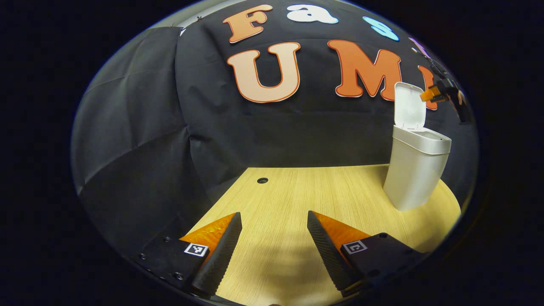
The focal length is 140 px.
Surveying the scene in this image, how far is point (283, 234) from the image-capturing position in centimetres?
31.7

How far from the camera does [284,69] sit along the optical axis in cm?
42.1

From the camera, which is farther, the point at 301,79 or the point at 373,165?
the point at 373,165

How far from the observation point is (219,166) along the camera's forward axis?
674 millimetres

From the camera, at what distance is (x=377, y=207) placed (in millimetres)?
317

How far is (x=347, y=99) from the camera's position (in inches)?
16.98

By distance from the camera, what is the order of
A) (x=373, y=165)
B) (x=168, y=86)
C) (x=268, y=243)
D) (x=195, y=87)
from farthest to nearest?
(x=373, y=165), (x=195, y=87), (x=168, y=86), (x=268, y=243)

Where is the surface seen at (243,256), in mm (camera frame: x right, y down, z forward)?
(-76, 296, 254)

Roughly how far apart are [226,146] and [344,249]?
663 mm

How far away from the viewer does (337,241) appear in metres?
0.077

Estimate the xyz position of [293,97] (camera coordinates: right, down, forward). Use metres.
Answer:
(0.080, -0.262, 0.485)

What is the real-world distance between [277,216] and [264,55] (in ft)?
2.209

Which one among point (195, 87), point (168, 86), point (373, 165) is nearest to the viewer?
point (168, 86)

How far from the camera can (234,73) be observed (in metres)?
0.463

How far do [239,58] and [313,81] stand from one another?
326mm

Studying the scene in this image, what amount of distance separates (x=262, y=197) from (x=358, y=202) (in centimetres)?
35.2

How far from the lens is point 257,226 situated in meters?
0.358

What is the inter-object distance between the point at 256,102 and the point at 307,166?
41.1 cm

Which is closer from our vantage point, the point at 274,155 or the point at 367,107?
the point at 367,107

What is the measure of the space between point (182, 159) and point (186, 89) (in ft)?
1.155

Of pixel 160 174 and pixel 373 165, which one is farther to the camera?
pixel 373 165

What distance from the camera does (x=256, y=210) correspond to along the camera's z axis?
0.426 m

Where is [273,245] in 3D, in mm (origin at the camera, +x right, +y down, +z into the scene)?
(2, 265, 283)
